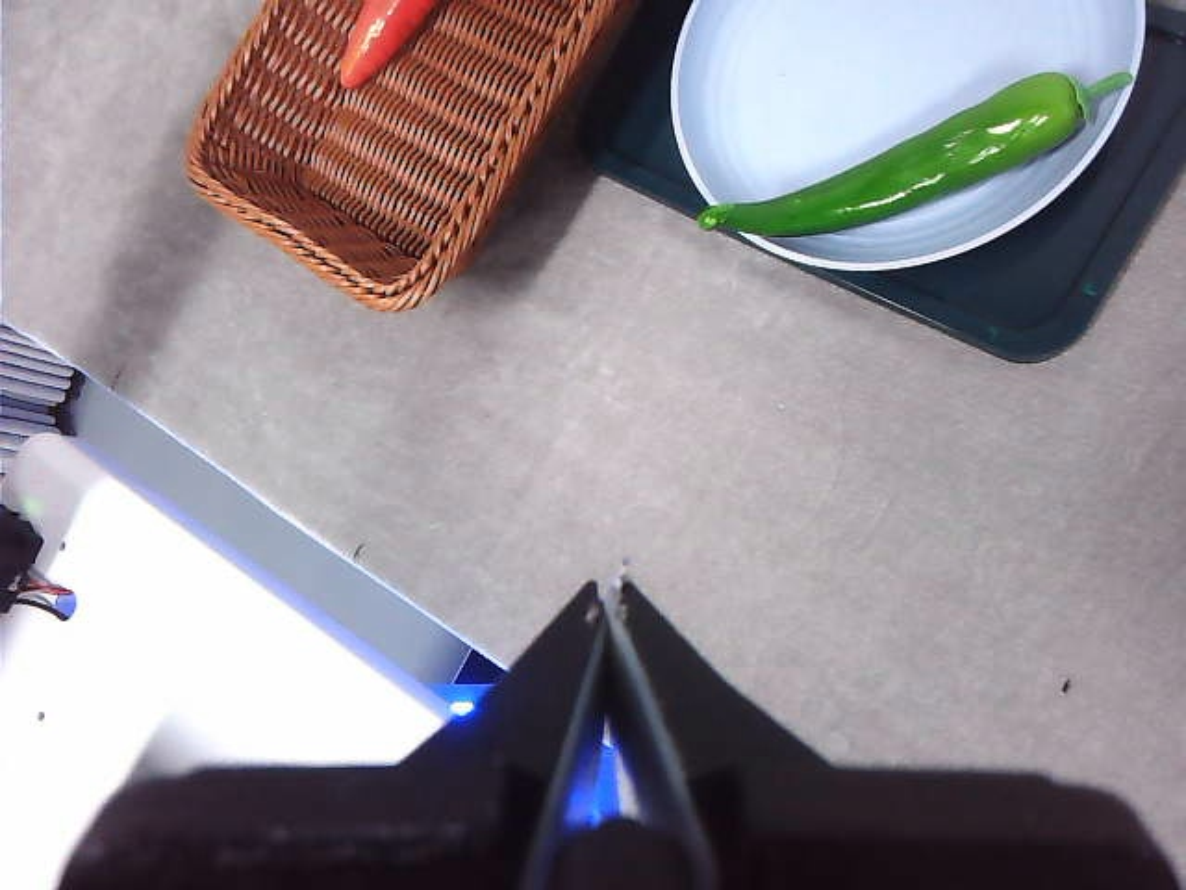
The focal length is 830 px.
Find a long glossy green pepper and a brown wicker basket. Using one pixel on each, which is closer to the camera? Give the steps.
Long glossy green pepper: pixel (908, 167), depth ≈ 36.3 cm
Brown wicker basket: pixel (410, 167), depth ≈ 47.2 cm
Compare the depths: 36.3 < 47.2
Closer: long glossy green pepper
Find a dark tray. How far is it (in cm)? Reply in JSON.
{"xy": [1038, 279], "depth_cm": 36.1}
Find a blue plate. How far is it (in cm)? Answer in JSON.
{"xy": [797, 76], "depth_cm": 41.0}
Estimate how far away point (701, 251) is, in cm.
42.1
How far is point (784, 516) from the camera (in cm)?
38.6
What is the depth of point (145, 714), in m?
0.521
